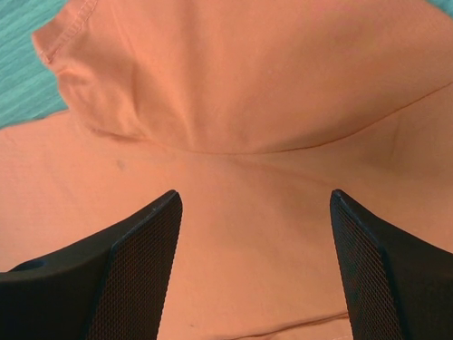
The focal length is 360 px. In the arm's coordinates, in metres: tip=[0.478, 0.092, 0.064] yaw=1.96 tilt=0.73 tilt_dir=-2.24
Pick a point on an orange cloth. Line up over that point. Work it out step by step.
Orange cloth: pixel (252, 72)
Going straight down, the gripper lands at: (291, 167)
Gap right in the image ≈ -0.021 m
Gap up in the image ≈ 0.050 m
Image right, in the arm's axes = (cos(yaw), sin(yaw)) = (cos(1.96), sin(1.96)) = (-0.379, 0.925)
Image up, in the arm's axes = (-sin(yaw), cos(yaw)) = (-0.925, -0.379)
Move = gap right × image right + gap up × image up = -0.021 × (-0.379, 0.925) + 0.050 × (-0.925, -0.379) = (-0.038, -0.038) m
Target = tip + move = (0.478, 0.092) + (-0.038, -0.038) = (0.440, 0.054) m
Length of the move = √((-0.038)² + (-0.038)²) = 0.054 m
Lined up before moving (within 0.02 m)? 0.054 ≥ 0.02, so no
